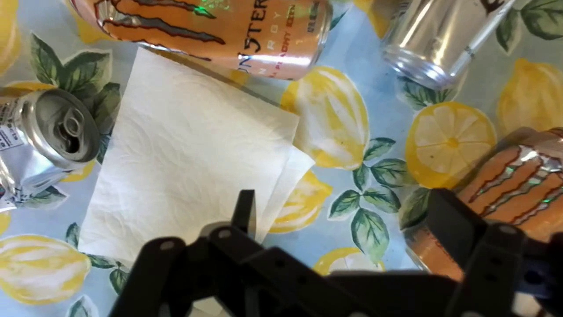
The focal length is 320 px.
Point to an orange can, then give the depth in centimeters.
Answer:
[527, 194], 23.2 centimeters

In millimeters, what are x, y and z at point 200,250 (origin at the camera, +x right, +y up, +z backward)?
(-29, -31, -113)

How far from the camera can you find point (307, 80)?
0.25 m

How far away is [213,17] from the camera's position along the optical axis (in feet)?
0.62

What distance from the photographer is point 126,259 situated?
288 millimetres

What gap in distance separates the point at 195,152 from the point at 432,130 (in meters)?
0.19

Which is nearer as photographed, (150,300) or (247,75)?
(150,300)

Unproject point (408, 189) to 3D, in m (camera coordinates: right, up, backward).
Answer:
(0.107, -0.024, -0.277)

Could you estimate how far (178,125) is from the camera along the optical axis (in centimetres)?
25.5

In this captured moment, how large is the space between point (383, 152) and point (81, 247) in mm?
273

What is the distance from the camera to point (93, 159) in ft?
0.85

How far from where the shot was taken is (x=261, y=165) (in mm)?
267

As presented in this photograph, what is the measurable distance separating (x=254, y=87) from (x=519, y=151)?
20.4 cm

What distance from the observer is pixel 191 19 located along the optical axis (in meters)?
0.19

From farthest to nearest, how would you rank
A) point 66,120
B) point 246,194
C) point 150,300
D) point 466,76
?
point 466,76 → point 66,120 → point 246,194 → point 150,300

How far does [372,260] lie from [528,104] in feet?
0.60

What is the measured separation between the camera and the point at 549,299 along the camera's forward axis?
0.11m

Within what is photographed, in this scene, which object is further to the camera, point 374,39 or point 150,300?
point 374,39
